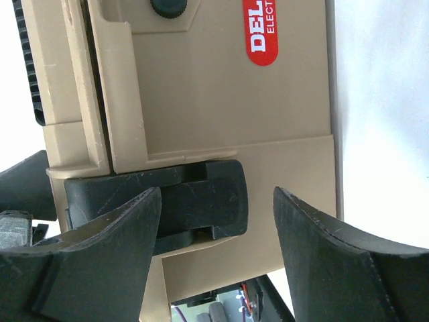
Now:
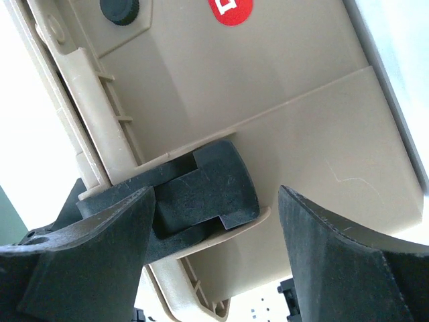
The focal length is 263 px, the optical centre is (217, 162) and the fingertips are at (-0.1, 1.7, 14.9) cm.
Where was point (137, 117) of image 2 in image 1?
[150, 108]
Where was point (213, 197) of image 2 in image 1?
[212, 209]
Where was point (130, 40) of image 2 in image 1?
[164, 33]
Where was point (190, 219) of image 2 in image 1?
[185, 224]
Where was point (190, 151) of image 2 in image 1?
[203, 161]
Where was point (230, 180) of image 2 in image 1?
[232, 197]
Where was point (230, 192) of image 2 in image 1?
[229, 207]
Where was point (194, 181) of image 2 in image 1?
[200, 190]
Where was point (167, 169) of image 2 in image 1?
[180, 172]
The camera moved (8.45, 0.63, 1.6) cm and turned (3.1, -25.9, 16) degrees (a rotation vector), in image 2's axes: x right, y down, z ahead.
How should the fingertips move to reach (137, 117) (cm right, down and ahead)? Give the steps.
Match in image 1: (150, 108)
Lens distortion: small
With the camera's turn undone = (150, 108) rotated by (-3.1, 25.9, -16) degrees = (259, 127)
Parallax in x = 259 - 137 = 122 px
Pixels from centre = 259 - 217 = 42 px
Depth = (focal length * move right - pixels from centre * move ahead) / parallax = (263 * 8.45 - 42 * 1.6) / 122 = (2222.35 - 67.2) / 122 = 2155.15 / 122 = 17.7 cm
Right of the camera = (x - centre x) * depth / focal length = (137 - 217) * 17.7 / 263 = -5.4 cm
Down from the camera = (y - centre y) * depth / focal length = (117 - 162) * 17.7 / 263 = -3.0 cm
Offset = (right, down, depth) - fingertips = (-5.4, -3.0, 17.7) - (-0.1, 1.7, 14.9) = (-5.3, -4.7, 2.8) cm
Between the fingers? no
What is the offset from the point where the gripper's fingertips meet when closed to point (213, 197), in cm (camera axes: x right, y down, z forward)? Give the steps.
Match in image 1: (212, 209)
Lens distortion: small
With the camera's turn undone = (212, 209) rotated by (-3.1, 25.9, -16) degrees = (356, 211)
Parallax in x = 356 - 213 = 143 px
Pixels from centre = 356 - 217 = 139 px
Depth = (focal length * move right - pixels from centre * move ahead) / parallax = (263 * 8.45 - 139 * 1.6) / 143 = (2222.35 - 222.4) / 143 = 1999.95 / 143 = 14.0 cm
Right of the camera = (x - centre x) * depth / focal length = (213 - 217) * 14.0 / 263 = -0.2 cm
Down from the camera = (y - centre y) * depth / focal length = (197 - 162) * 14.0 / 263 = 1.9 cm
Offset = (right, down, depth) - fingertips = (-0.2, 1.9, 14.0) - (-0.1, 1.7, 14.9) = (-0.1, 0.2, -0.9) cm
Between the fingers? yes
